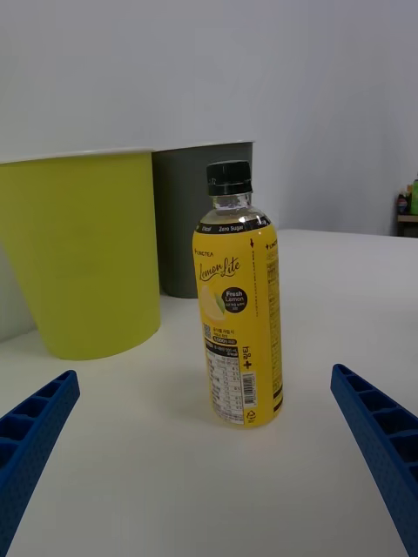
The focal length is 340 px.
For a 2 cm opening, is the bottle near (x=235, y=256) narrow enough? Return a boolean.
false
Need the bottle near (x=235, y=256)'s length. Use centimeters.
roughly 20.4 cm
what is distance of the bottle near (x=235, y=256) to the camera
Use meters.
roughly 0.229 m
